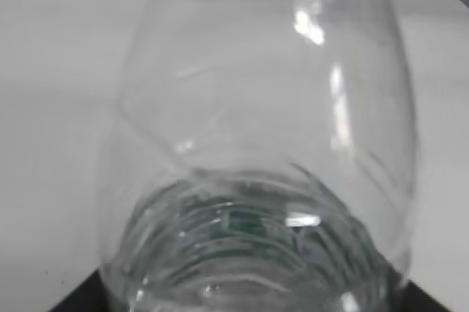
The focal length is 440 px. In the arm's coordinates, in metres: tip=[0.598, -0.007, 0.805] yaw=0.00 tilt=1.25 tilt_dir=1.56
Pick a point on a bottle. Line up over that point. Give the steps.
Bottle: pixel (261, 172)
Spot straight below the gripper: below the picture
Gap right in the picture: about 0.015 m
Gap up in the picture: about 0.133 m
Picture right, in the arm's axes = (cos(yaw), sin(yaw)) = (cos(0.00), sin(0.00)) = (1.000, 0.000)
Picture up, in the arm's axes = (-sin(yaw), cos(yaw)) = (0.000, 1.000)
Move = gap right * picture right + gap up * picture up = 0.015 * (1.000, 0.000) + 0.133 * (0.000, 1.000) = (0.015, 0.133) m
Target = tip + move = (0.598, -0.007) + (0.015, 0.133) = (0.613, 0.126) m
Length of the move = sqrt(0.015^2 + 0.133^2) = 0.134 m
Lined up before moving (within 0.02 m)? 0.134 >= 0.02, so no
